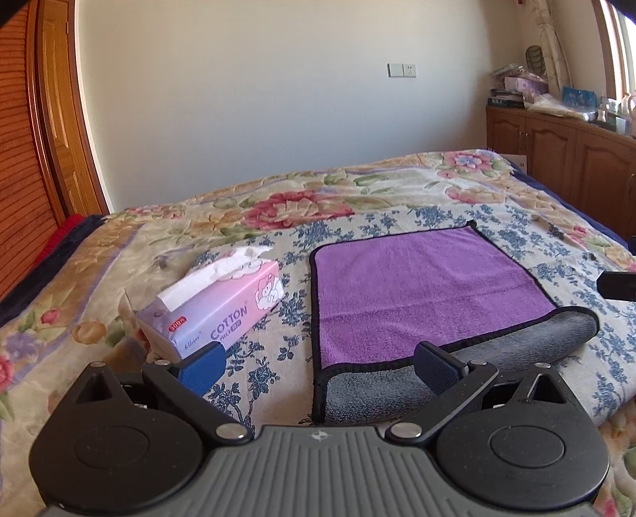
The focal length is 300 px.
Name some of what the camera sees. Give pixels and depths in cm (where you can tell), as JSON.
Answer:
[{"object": "pink tissue pack", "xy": [222, 306], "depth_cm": 27.3}, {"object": "purple towel", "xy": [421, 294], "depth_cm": 32.4}, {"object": "wooden cabinet", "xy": [564, 159]}, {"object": "grey strip", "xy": [397, 394], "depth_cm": 20.2}, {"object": "floral bedspread", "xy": [278, 207], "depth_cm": 73.2}]

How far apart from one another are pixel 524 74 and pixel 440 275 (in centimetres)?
170.2

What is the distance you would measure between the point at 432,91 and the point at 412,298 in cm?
164.8

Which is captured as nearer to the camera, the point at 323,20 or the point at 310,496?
the point at 310,496

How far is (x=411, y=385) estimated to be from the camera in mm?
210

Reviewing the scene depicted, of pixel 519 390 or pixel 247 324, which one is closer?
pixel 519 390

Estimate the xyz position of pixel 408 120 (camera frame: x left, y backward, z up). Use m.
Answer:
(-0.512, -1.506, 0.904)

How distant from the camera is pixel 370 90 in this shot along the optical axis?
1.398 meters

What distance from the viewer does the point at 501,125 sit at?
137.6 centimetres

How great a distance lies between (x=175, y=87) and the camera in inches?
49.00

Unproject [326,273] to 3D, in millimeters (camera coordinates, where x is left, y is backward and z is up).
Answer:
(-7, -394, 2)

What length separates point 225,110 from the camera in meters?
1.372

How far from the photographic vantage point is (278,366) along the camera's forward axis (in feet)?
0.875

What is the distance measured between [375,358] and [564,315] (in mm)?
212

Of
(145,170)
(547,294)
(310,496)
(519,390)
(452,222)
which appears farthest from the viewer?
(145,170)

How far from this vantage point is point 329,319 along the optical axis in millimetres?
310

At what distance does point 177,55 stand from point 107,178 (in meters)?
0.870

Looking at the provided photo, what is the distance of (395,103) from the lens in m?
1.448
